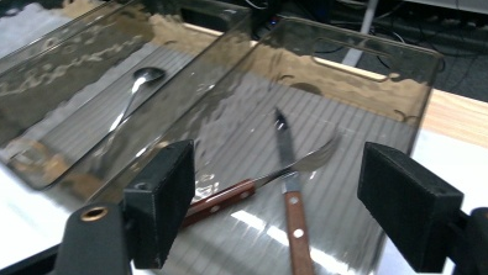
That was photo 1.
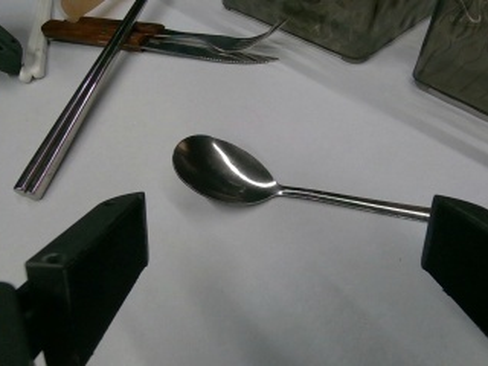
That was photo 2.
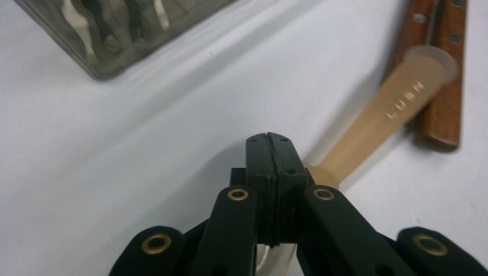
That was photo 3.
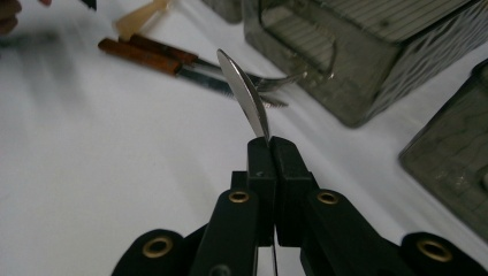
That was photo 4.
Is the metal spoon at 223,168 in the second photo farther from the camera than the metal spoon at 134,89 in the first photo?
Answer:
Nope.
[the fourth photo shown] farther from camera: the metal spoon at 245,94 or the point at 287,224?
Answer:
metal spoon at 245,94
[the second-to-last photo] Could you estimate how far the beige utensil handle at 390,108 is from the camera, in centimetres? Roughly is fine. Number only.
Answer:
11
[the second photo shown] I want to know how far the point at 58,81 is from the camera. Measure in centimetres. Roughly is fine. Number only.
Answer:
25
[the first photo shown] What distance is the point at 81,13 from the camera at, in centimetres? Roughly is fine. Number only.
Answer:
46
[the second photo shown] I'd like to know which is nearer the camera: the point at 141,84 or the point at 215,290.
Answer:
point at 215,290
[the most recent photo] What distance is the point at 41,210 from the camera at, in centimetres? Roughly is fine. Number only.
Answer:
17
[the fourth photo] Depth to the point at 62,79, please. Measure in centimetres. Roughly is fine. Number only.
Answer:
25
